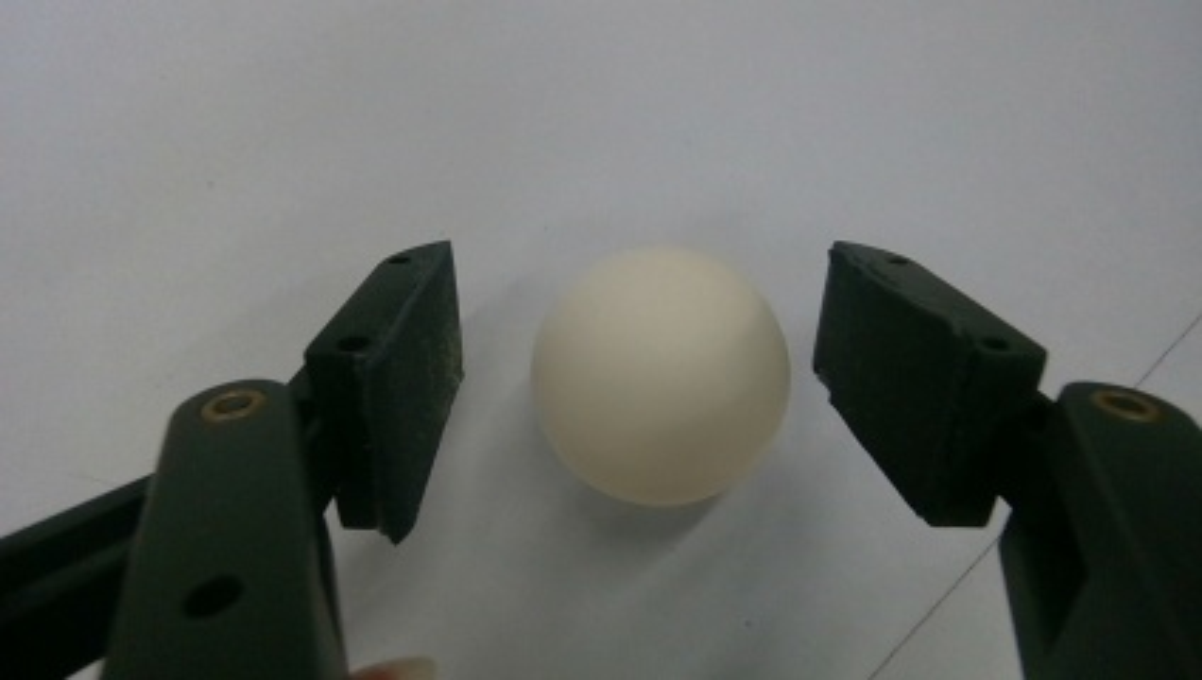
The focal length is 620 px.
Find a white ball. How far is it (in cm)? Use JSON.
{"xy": [661, 352], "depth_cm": 8.0}
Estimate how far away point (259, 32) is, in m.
0.125
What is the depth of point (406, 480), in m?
0.076
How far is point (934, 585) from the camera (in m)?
0.113
